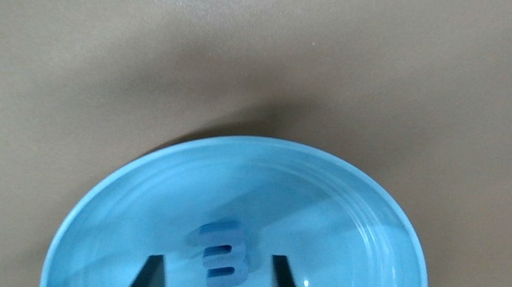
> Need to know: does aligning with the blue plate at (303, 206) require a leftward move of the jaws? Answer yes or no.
No.
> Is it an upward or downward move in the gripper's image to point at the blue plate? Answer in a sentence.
It's up.
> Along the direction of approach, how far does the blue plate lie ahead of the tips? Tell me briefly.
About 1.4cm.
